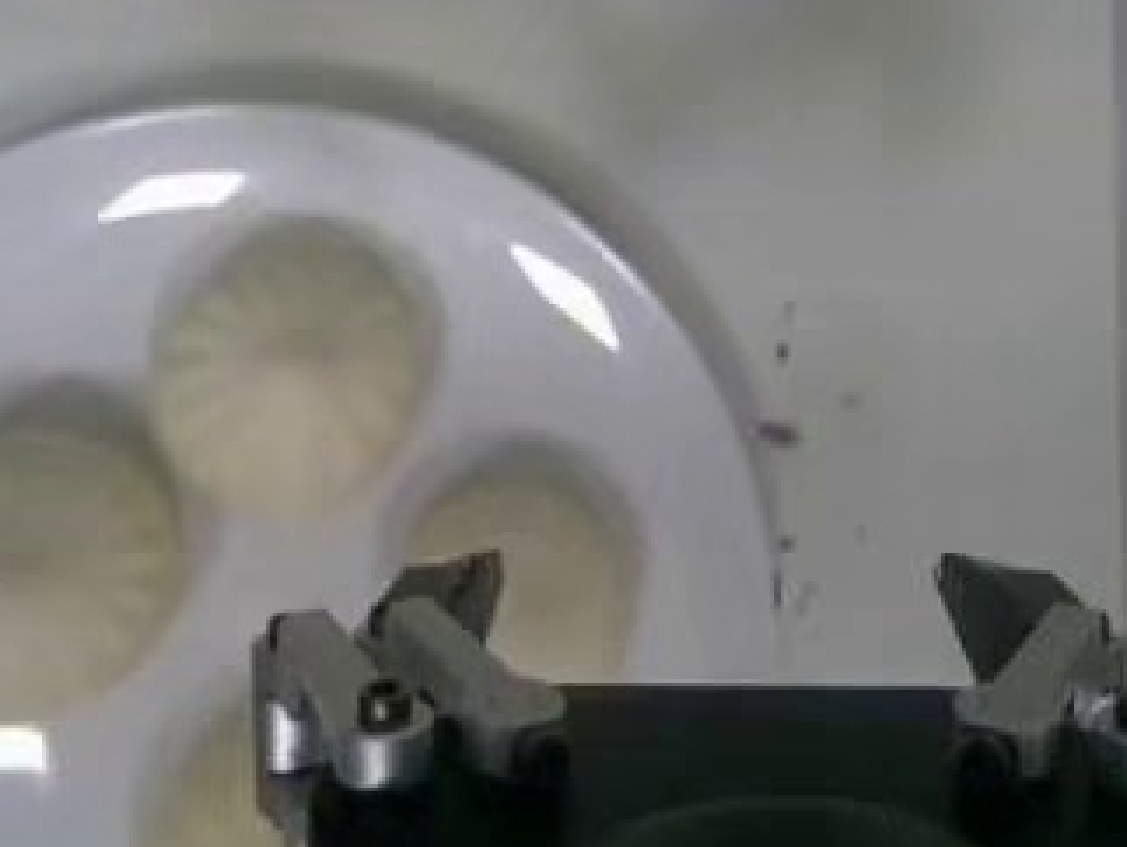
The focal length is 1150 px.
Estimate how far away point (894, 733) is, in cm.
15.6
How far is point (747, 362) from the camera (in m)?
0.388
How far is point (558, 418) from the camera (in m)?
0.367
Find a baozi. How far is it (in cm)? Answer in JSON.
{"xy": [292, 362], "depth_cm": 34.6}
